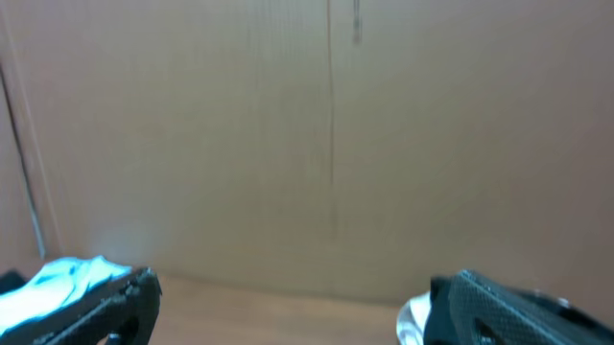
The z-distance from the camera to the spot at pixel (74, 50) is 69.7 centimeters.
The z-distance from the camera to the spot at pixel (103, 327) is 7.1 centimeters.
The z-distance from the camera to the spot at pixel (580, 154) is 50.6 centimeters.
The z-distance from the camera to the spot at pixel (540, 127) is 50.9 centimeters.
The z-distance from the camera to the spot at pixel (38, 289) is 68.1 centimeters.
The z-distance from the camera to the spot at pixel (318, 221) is 64.7 centimeters.
